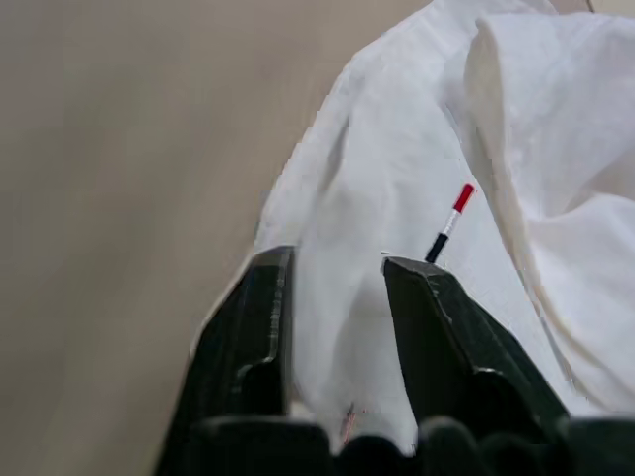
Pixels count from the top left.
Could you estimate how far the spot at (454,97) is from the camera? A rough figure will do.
approx. 18 cm
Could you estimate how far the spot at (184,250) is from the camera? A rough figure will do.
approx. 12 cm
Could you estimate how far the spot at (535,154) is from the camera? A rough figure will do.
approx. 18 cm
